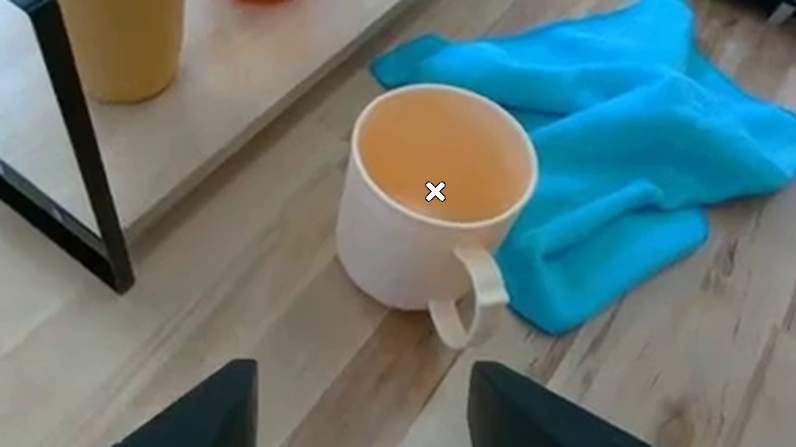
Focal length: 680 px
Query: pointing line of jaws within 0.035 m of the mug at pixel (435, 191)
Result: no
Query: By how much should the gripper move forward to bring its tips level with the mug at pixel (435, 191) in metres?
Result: Only counting the approach direction, the mug at pixel (435, 191) is forward of the fingertip plane by 0.27 m.
